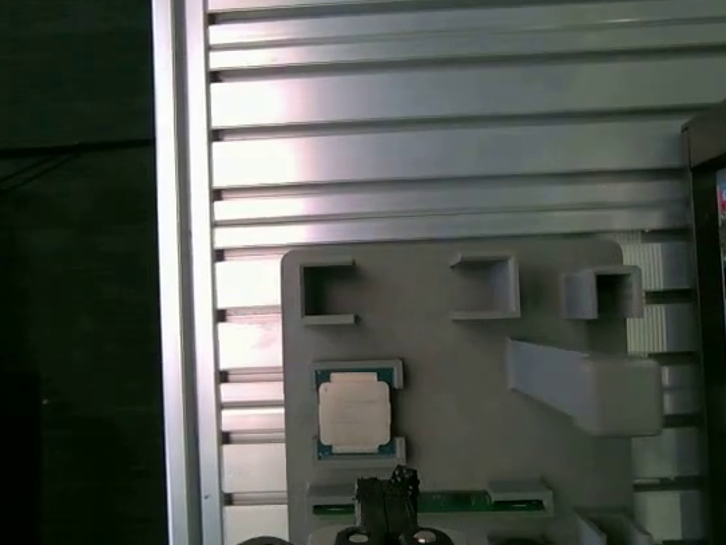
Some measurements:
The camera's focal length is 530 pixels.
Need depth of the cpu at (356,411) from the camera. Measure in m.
0.318 m.
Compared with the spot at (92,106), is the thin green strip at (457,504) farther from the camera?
No.
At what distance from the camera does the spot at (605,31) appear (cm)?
35.4 cm.
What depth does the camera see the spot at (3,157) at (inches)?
39.5 in.
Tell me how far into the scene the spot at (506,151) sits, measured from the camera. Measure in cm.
35.0 cm.
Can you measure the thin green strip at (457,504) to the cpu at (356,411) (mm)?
82 mm.
